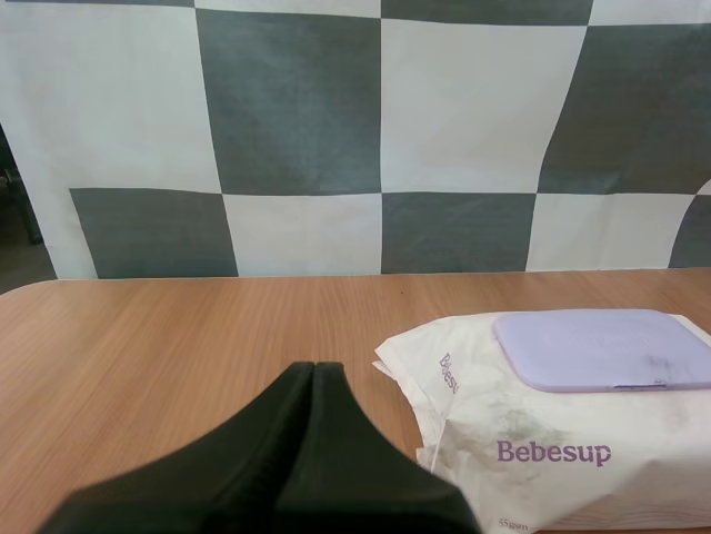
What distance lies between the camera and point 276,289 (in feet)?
1.423

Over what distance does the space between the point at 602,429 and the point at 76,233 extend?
49.3cm

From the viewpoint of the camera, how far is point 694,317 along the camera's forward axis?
0.384 m

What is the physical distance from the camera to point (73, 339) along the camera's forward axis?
368 mm

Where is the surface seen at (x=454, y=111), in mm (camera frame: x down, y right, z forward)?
(-137, 81, 383)

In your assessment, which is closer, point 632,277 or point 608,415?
point 608,415

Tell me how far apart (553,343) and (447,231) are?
8.79 inches

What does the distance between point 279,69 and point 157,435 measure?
30.0cm

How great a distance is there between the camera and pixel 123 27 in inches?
13.81

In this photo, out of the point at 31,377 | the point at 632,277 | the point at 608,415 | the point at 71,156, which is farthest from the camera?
the point at 632,277

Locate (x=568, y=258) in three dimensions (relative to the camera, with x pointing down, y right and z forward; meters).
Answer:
(-0.008, 0.218, 0.458)

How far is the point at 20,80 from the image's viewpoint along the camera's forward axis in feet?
1.224

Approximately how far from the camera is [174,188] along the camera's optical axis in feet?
1.378

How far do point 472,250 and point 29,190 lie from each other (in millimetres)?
452

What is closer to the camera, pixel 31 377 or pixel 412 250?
pixel 31 377

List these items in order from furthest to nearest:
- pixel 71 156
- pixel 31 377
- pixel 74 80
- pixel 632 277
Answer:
pixel 632 277 → pixel 71 156 → pixel 74 80 → pixel 31 377

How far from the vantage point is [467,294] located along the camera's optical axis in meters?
0.421

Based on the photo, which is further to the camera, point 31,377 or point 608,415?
point 31,377

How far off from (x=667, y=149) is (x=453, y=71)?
0.211 m

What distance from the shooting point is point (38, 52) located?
36.1 cm

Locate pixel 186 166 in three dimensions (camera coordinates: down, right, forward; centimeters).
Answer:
(-9.5, -16.9, 40.9)

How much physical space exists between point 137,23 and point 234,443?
39.5cm

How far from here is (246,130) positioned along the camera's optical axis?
39.3 centimetres
